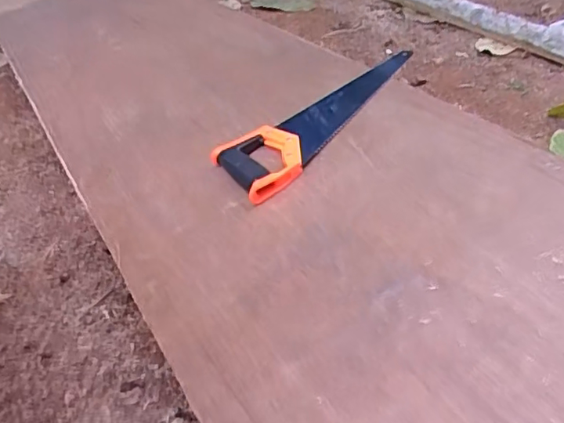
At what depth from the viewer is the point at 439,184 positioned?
2.019 feet

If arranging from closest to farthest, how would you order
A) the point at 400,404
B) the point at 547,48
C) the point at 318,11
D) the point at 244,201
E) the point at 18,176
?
the point at 400,404, the point at 244,201, the point at 18,176, the point at 547,48, the point at 318,11

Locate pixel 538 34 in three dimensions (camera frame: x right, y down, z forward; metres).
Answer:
(0.548, -0.377, 1.117)

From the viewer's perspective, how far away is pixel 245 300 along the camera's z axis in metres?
0.54

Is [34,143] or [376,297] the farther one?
[34,143]

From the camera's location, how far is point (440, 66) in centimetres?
110.8

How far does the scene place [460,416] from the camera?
41.3 centimetres

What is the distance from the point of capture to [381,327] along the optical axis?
0.48 metres

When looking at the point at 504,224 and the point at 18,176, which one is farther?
the point at 18,176

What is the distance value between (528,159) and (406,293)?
265mm

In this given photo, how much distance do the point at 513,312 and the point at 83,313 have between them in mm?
477

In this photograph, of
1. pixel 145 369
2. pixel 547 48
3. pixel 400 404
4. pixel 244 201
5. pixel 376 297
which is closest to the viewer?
pixel 400 404

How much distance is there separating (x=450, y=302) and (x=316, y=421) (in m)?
0.16

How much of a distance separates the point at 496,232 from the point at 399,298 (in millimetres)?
134

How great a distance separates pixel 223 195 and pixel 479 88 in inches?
23.43

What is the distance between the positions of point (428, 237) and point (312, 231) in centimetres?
12.6

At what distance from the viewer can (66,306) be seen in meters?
0.66

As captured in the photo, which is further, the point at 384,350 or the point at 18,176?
the point at 18,176

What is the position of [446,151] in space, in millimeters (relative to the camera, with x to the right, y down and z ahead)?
(206, -75, 663)

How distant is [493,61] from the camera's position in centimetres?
111.1

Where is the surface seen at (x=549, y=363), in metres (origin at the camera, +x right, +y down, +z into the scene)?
(0.217, 0.123, 0.429)

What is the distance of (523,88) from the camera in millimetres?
994

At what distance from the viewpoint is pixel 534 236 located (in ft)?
1.72
